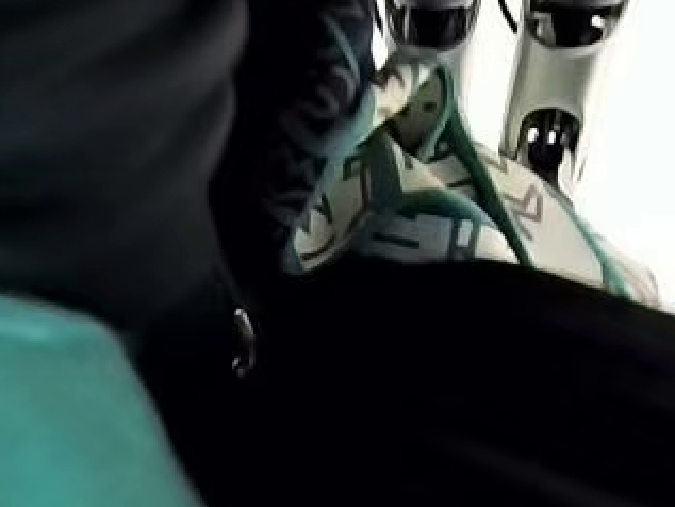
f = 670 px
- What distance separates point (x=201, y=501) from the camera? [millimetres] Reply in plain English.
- Point (x=201, y=501) is at a depth of 69 mm.
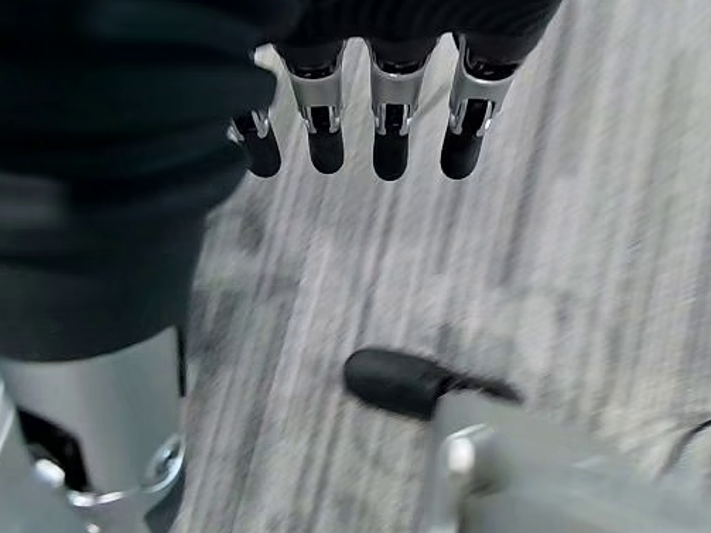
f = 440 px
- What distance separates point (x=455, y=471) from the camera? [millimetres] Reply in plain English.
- Point (x=455, y=471) is at a depth of 149 mm.
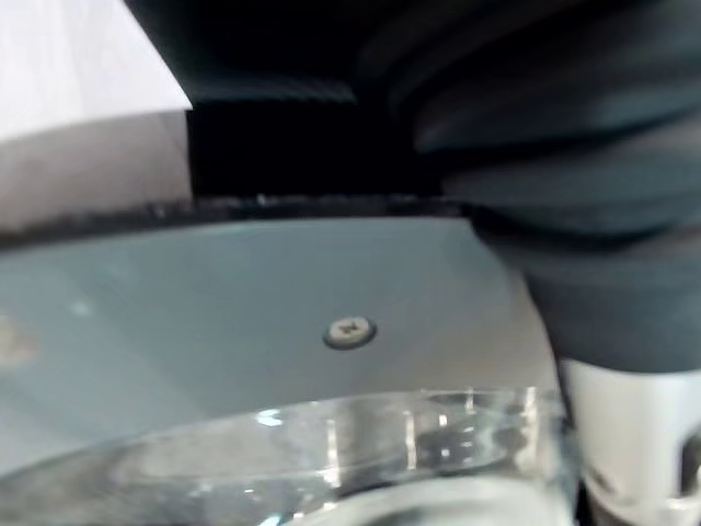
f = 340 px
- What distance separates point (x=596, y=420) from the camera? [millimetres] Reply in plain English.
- Point (x=596, y=420) is at a depth of 82 mm.
